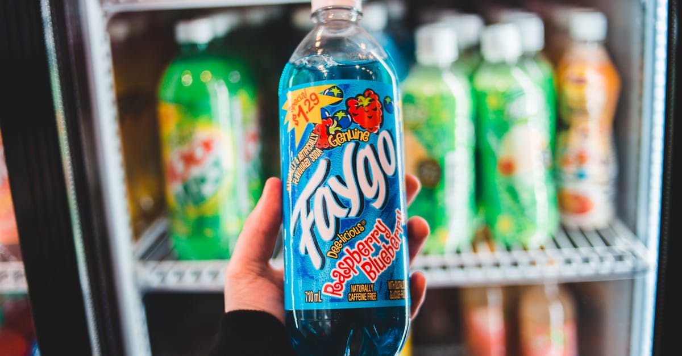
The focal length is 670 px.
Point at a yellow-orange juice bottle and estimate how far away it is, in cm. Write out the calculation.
Pixel: (587, 124)
Edge pixels: (585, 226), (587, 9)
Size in the image = √((587 - 585)² + (226 - 9)²) = 217 px
Actual size ≈ 24.0 cm
Depth = focal length × actual size / size in the image = 670 × 24.0 / 217 = 74.1 cm
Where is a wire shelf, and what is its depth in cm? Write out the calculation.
Pixel: (437, 268)
Edge pixels: (139, 268), (647, 256)
Size in the image = √((647 - 139)² + (268 - 256)²) = 508 px
Actual size ≈ 54.5 cm
Depth = focal length × actual size / size in the image = 670 × 54.5 / 508 = 71.9 cm
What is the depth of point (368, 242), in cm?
51.1
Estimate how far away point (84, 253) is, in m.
0.628
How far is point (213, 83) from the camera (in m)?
0.691
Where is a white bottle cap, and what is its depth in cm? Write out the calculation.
Pixel: (465, 28)
Edge pixels: (448, 13), (478, 40)
Size in the image = √((478 - 448)² + (40 - 13)²) = 40 px
Actual size ≈ 4.5 cm
Depth = focal length × actual size / size in the image = 670 × 4.5 / 40 = 75.4 cm
